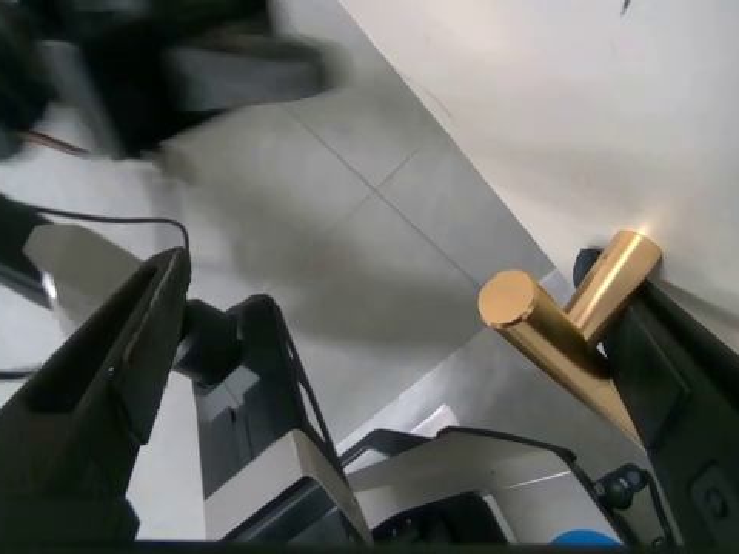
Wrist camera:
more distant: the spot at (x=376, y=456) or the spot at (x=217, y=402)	spot at (x=376, y=456)
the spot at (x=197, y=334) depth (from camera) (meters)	0.50
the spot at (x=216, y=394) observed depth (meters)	0.53
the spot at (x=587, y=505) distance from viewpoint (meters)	0.50
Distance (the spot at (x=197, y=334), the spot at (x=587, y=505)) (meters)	0.42
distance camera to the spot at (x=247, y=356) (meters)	0.53
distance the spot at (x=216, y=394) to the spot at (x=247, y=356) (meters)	0.05
